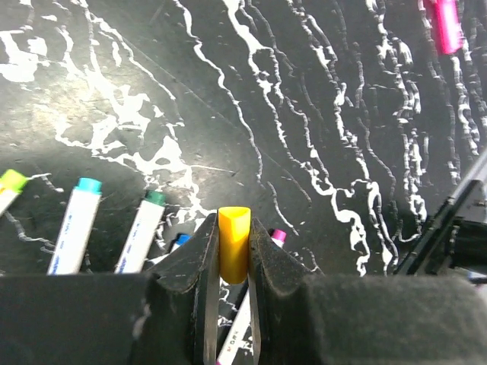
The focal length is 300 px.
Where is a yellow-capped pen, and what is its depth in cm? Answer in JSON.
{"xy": [233, 218], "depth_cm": 11.5}
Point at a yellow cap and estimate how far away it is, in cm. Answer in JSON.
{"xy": [12, 180], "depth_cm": 13.4}
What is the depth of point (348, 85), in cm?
26.1
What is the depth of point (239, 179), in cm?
20.8
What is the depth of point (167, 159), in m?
0.180
